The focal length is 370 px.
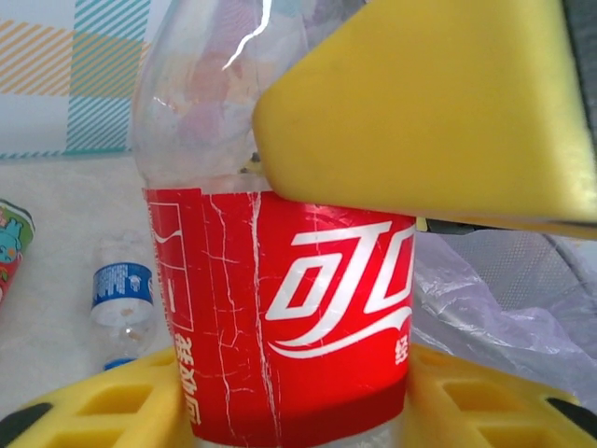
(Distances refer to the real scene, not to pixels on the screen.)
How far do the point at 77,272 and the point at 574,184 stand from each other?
45.5cm

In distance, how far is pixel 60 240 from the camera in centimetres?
41.9

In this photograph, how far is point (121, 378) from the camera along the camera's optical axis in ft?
0.236

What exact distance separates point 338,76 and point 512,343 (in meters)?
0.171

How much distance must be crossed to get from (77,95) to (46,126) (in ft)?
0.198

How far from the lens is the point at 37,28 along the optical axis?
0.408 metres

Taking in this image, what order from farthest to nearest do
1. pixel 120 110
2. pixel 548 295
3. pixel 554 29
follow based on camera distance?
1. pixel 120 110
2. pixel 548 295
3. pixel 554 29

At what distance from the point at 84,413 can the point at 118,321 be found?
0.322 meters

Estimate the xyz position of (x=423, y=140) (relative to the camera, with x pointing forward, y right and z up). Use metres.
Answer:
(0.042, 0.015, 0.010)

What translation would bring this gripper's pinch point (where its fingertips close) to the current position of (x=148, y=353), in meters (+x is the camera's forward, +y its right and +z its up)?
(0.281, -0.149, -0.096)

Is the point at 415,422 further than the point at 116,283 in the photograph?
No

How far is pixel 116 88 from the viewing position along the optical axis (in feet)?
1.699

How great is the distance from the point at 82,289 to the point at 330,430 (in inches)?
15.86

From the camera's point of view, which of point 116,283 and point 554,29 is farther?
point 116,283

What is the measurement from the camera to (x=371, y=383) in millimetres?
64

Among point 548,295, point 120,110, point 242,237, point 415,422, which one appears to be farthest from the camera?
point 120,110

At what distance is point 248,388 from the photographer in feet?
0.197

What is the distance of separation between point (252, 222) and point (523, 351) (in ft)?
0.548

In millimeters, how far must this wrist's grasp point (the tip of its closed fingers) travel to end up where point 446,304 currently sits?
112

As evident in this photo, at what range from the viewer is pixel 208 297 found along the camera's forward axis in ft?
0.192

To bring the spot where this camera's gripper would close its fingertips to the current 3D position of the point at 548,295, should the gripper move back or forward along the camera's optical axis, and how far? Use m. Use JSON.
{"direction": "forward", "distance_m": 0.227}

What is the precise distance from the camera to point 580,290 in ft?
0.987

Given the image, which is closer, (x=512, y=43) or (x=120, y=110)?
(x=512, y=43)

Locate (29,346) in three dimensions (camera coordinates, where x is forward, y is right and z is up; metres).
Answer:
(0.330, -0.240, -0.111)

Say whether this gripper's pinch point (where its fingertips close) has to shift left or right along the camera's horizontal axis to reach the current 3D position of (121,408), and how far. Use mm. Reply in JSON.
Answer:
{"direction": "left", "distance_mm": 34}

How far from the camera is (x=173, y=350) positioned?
8.6 centimetres

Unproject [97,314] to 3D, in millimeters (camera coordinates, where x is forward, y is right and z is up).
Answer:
(347, -187, -85)
